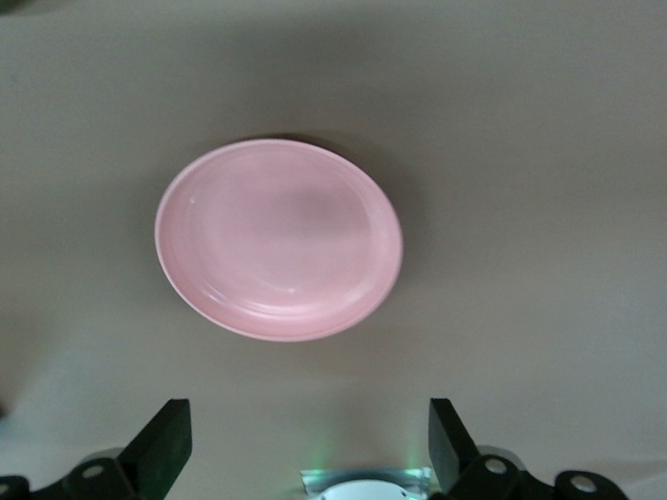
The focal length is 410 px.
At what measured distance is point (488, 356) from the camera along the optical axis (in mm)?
449

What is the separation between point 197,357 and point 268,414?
0.127m

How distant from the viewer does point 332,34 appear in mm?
260

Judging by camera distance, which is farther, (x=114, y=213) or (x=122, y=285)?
(x=122, y=285)

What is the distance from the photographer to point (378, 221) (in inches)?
12.90

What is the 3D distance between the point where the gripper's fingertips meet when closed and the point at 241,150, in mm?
193

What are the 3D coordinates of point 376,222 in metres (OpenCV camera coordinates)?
(0.033, -0.026, 0.330)

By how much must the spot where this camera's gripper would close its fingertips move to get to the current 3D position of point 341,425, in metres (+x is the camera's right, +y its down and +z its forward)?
(0.016, 0.159, 0.356)

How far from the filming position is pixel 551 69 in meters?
0.276

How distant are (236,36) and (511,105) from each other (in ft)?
0.644

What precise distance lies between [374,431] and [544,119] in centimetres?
42.1

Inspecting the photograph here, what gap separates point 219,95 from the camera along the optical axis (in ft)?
0.918

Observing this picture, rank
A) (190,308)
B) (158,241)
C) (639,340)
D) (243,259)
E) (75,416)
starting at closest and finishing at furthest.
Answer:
(158,241) < (243,259) < (190,308) < (639,340) < (75,416)

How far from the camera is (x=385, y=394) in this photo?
484mm

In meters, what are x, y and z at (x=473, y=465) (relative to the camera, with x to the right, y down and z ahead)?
(0.036, 0.055, 0.106)

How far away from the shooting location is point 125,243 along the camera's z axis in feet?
1.145

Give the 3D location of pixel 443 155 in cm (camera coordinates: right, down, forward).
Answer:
(8.2, -7.6, 31.1)

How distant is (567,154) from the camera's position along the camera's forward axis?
312mm

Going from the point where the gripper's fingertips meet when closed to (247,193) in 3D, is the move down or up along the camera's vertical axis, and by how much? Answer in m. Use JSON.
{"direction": "up", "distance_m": 0.111}

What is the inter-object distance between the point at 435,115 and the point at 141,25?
204 millimetres

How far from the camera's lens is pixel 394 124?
0.296 meters

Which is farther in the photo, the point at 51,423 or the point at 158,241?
the point at 51,423

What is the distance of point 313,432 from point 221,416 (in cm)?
12.0

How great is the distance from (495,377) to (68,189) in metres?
0.471

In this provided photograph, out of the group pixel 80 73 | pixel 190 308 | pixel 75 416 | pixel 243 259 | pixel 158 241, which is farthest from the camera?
pixel 75 416

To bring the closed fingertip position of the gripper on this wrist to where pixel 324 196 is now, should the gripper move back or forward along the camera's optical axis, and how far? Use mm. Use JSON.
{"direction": "forward", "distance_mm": 159}
